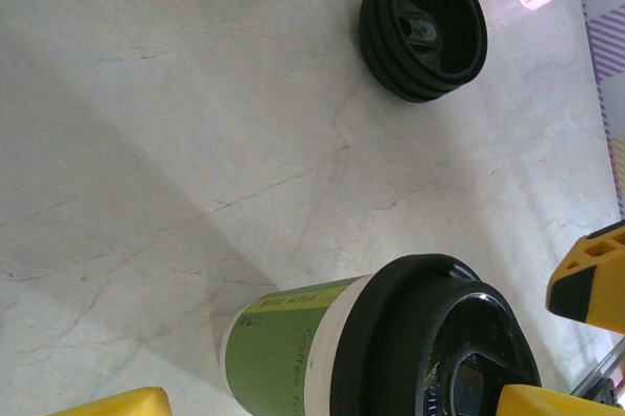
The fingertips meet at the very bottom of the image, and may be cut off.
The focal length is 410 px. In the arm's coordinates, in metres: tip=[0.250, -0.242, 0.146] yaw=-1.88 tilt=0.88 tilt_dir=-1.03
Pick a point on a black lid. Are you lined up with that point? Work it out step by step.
Black lid: at (432, 346)
Spot straight below the gripper: (160, 365)
Error right in the picture ≈ 0.034 m
Error up in the picture ≈ 0.013 m
Picture right, in the arm's axes = (cos(yaw), sin(yaw)) = (cos(-1.88), sin(-1.88)) = (-0.304, -0.953)
Picture up, in the arm's axes = (-sin(yaw), cos(yaw)) = (0.953, -0.304)
Move = error right × picture right + error up × picture up = 0.034 × (-0.304, -0.953) + 0.013 × (0.953, -0.304) = (0.002, -0.036) m
Goal = tip + move = (0.250, -0.242) + (0.002, -0.036) = (0.252, -0.278) m
Length of the move = √(0.002² + (-0.036)²) = 0.036 m
Lined up (within 0.02 m)? 0.036 ≥ 0.02, so no
